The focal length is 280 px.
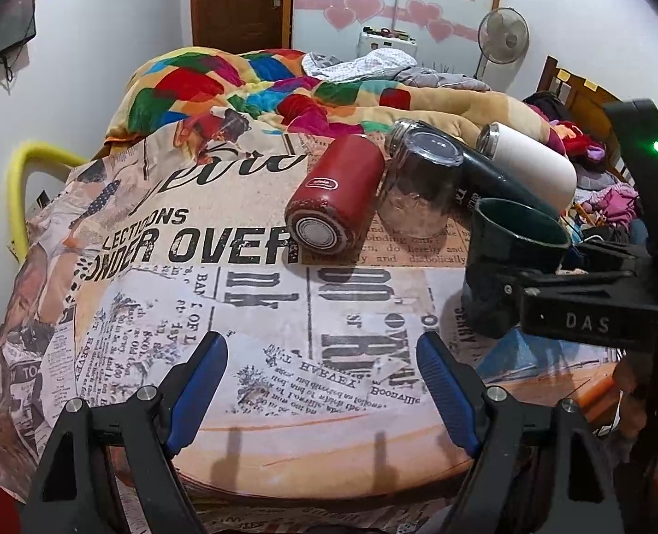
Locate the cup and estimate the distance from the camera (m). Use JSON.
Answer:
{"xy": [506, 249], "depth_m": 0.134}

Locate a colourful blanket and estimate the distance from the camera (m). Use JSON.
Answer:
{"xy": [248, 84], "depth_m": 0.702}

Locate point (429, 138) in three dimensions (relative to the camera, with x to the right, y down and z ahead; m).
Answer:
(0.088, -0.111, 0.218)

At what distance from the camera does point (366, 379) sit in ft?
0.592

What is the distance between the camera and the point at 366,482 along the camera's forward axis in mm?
140

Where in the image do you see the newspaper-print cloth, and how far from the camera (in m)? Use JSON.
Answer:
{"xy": [239, 286], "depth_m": 0.217}

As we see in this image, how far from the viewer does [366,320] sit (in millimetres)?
206

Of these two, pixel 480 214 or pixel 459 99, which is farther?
pixel 459 99

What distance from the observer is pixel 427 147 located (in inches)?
8.21

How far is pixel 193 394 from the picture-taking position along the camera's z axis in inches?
3.05

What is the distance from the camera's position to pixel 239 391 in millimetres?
169

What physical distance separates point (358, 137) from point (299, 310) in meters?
0.165

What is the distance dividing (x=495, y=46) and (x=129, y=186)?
6.412 ft

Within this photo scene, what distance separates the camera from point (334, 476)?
5.56 inches

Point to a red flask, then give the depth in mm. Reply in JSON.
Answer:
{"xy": [335, 194], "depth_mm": 196}

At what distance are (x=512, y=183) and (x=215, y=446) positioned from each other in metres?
0.333

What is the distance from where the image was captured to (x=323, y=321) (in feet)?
0.669

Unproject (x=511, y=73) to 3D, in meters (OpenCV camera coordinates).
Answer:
(1.295, -1.345, 1.328)

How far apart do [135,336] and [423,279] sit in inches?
9.52

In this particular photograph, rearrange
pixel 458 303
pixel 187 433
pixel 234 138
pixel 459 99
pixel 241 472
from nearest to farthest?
1. pixel 187 433
2. pixel 241 472
3. pixel 458 303
4. pixel 234 138
5. pixel 459 99
